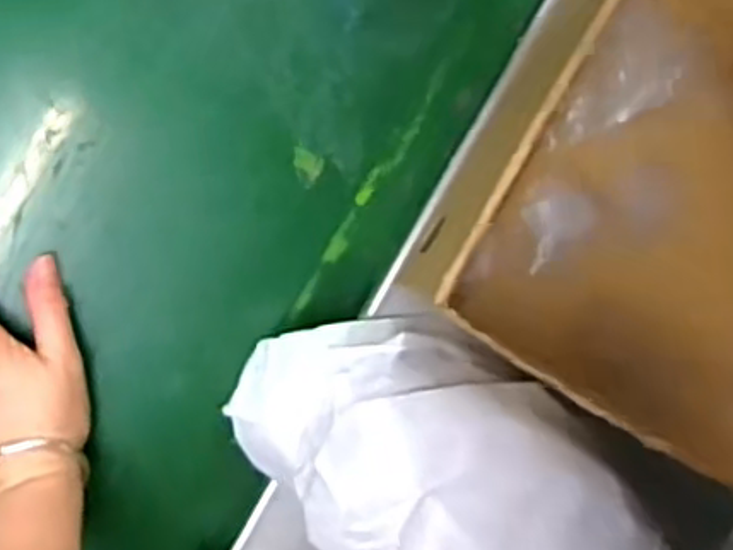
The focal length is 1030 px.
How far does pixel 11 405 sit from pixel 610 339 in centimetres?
30.9

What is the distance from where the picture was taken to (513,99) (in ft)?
1.70

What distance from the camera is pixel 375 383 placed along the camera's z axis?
0.48 metres

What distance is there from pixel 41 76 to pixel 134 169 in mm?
68

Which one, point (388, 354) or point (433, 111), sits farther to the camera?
point (433, 111)

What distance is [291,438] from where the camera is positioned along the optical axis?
1.628ft

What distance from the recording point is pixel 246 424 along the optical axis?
1.672ft

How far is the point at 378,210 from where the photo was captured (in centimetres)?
56.0

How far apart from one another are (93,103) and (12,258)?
3.58 inches

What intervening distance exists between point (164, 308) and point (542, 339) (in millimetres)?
201

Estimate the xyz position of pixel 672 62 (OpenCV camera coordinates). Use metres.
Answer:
(0.158, -0.112, 0.545)

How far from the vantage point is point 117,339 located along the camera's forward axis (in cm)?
53.9

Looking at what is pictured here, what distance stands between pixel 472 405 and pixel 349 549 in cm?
8.2

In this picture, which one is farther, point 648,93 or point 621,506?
point 648,93

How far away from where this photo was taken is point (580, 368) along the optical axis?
0.57m

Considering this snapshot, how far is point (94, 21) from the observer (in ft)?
1.67

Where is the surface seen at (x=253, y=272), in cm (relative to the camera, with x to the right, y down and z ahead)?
(-6.1, -0.2, 55.0)

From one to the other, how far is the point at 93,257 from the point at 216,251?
0.212ft

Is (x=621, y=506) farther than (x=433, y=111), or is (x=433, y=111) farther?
(x=433, y=111)

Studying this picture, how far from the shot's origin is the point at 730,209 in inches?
21.47

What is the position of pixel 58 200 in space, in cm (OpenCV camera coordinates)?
(-16.0, -3.9, 52.3)
